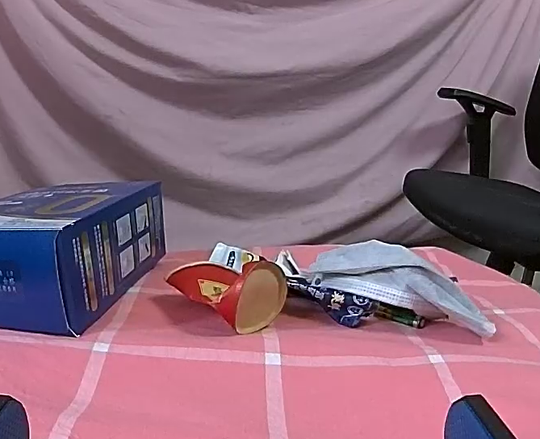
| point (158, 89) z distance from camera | 112 cm |
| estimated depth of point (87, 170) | 113 cm |
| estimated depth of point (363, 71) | 118 cm |
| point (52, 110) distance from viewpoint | 108 cm |
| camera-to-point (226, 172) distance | 118 cm |
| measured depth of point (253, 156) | 119 cm |
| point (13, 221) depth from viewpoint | 29 cm |
